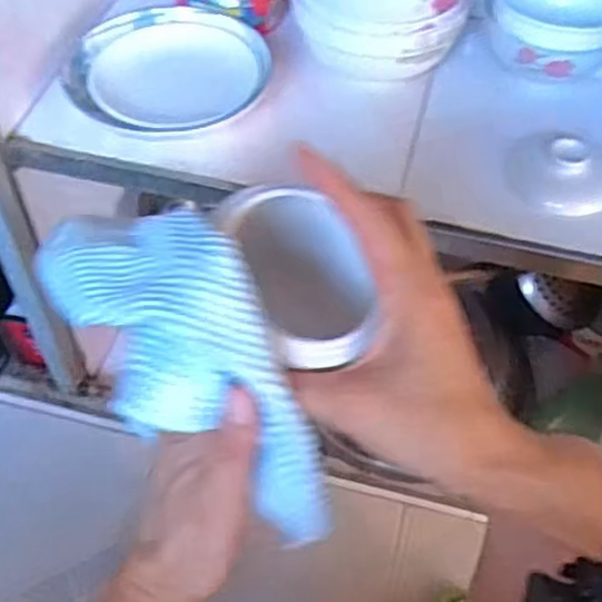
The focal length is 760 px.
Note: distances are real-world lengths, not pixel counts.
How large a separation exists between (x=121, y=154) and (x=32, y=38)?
0.469 feet

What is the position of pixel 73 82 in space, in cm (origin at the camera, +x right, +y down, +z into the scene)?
(-19.7, -18.9, 67.3)

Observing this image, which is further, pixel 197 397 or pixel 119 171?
pixel 119 171

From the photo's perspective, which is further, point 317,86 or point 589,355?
point 589,355

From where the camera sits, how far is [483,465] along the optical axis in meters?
0.32

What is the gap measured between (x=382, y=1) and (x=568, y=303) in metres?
0.41

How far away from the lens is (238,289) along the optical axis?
314mm

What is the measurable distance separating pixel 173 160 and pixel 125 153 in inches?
1.59

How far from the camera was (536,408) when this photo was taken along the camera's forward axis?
87.5cm

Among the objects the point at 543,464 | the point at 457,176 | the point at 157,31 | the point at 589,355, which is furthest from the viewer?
the point at 589,355

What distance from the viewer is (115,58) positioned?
2.295 feet

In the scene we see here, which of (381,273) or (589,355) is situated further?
(589,355)

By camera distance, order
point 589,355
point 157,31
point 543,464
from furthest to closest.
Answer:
point 589,355, point 157,31, point 543,464

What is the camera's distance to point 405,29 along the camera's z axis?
2.131 feet

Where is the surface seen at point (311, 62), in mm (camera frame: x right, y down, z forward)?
(9, -214, 701)

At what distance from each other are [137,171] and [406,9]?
260 mm

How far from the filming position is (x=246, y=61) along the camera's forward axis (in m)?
0.70

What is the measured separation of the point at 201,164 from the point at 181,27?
15.6cm

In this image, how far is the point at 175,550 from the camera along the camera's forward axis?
0.34 meters

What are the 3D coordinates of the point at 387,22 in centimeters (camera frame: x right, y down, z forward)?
(7.2, -23.0, 64.7)

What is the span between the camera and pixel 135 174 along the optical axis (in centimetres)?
65.0

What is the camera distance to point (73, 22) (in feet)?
2.46

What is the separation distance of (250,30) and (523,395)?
49.1 centimetres
